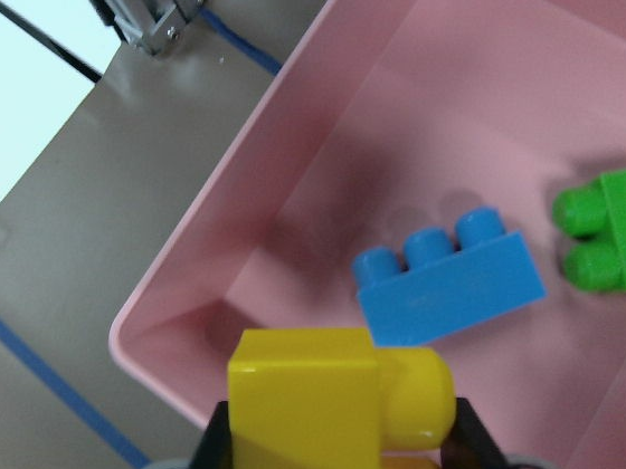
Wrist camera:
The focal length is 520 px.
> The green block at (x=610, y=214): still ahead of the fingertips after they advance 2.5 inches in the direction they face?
Yep.
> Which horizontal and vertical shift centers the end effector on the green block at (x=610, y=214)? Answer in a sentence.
Depth aside, aligning with the green block at (x=610, y=214) needs a move of 6.1 inches to the right and 2.1 inches up.
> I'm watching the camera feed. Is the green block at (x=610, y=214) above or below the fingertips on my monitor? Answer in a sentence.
In the 2D image, the green block at (x=610, y=214) is above the fingertips.
